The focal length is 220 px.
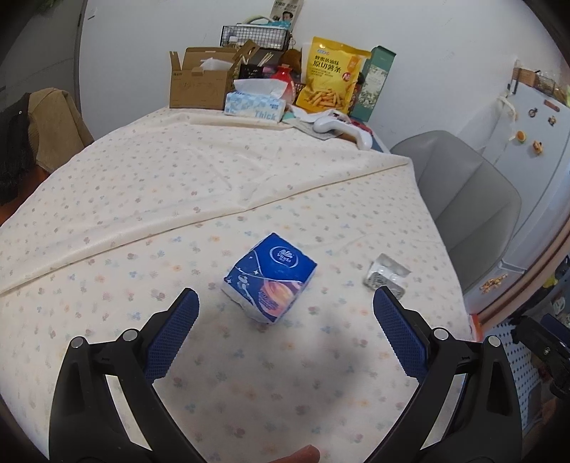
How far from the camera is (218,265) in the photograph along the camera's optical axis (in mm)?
193

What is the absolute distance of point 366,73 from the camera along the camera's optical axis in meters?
0.681

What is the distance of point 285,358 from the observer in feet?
0.481

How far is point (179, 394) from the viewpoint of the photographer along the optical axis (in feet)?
0.348

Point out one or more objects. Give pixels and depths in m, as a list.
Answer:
- empty silver pill blister (387, 276): 0.201 m
- flowered tablecloth (175, 198): 0.239 m
- blue tissue pack (270, 277): 0.176 m
- tissue box (255, 105): 0.452 m

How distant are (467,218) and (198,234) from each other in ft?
2.131

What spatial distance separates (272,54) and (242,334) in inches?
35.21

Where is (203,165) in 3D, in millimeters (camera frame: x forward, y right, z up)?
(300, -120, 93)

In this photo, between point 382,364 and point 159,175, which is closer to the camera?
point 382,364

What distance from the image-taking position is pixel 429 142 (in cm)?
54.8

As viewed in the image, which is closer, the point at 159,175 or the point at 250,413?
the point at 250,413

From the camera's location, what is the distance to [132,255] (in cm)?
17.3

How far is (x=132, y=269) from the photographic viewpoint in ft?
0.538

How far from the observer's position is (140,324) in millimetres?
134

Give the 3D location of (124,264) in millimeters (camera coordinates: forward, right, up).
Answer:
(164, -151, -34)

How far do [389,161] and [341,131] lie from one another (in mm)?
147

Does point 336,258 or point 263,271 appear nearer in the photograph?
point 263,271

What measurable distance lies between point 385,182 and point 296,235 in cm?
26.7
